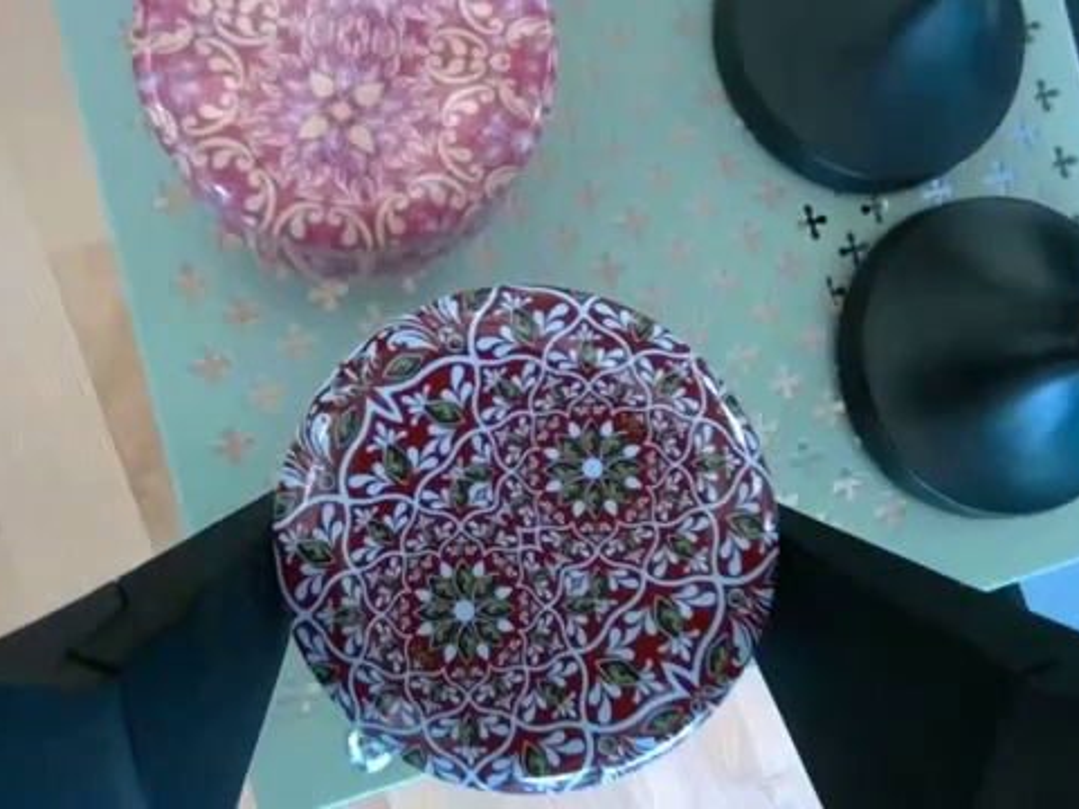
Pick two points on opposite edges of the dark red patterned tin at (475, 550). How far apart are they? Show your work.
Real size ≈ 5.8 cm
Edge pixels: (287, 596), (768, 480)
Size in the image = √((768 - 287)² + (596 - 480)²) = 495 px
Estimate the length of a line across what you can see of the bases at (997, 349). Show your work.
Real size ≈ 6.6 cm
Edge pixels: (932, 502), (1056, 213)
Size in the image = √((1056 - 932)² + (502 - 213)²) = 314 px
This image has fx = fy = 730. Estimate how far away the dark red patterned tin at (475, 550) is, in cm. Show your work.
Depth = focal length × real size / size in the image = 730 × 5.8 / 495 = 8.6 cm
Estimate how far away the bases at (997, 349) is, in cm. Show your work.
Depth = focal length × real size / size in the image = 730 × 6.6 / 314 = 15.3 cm
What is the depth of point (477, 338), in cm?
8.7
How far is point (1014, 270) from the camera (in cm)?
14.5
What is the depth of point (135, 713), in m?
0.061
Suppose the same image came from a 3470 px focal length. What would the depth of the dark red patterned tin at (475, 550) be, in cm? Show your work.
Depth = focal length × real size / size in the image = 3470 × 5.8 / 495 = 40.7 cm
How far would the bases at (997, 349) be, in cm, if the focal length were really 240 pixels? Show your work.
Depth = focal length × real size / size in the image = 240 × 6.6 / 314 = 5.0 cm
